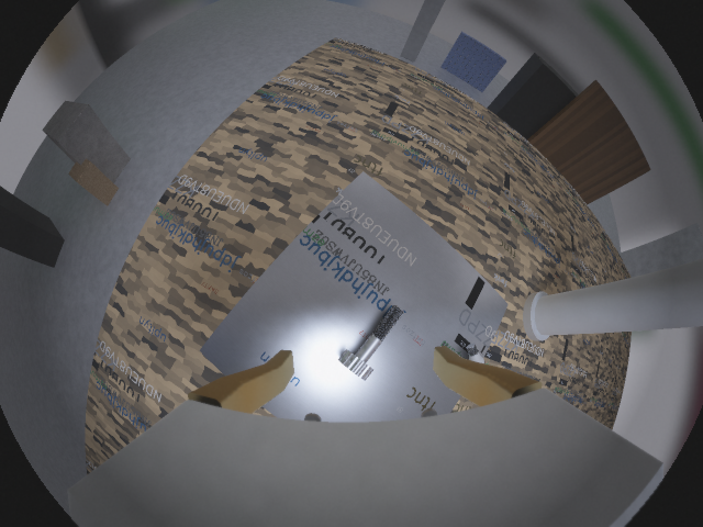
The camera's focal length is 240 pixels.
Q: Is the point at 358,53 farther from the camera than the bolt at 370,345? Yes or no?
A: Yes
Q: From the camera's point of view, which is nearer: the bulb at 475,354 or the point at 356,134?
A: The bulb at 475,354
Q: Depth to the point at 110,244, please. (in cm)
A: 91.6cm
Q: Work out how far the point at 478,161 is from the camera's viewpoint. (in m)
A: 0.389m
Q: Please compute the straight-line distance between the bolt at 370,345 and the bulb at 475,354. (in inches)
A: 6.1in
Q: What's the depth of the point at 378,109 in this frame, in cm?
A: 36.8cm
